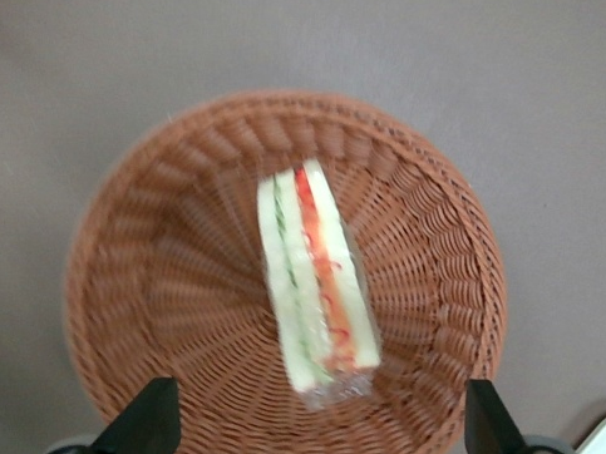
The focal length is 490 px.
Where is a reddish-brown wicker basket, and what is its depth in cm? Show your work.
Location: (167, 294)
Opposite edges: (133, 149), (442, 452)
Size in pixels = √((442 - 133)² + (452 - 149)²) = 433 px
Real size ≈ 28.7 cm
Depth = focal length · real size / size in pixels = 490 · 28.7 / 433 = 32.5 cm
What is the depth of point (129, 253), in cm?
34.0
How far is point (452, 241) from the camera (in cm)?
33.9
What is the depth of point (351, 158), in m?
0.347
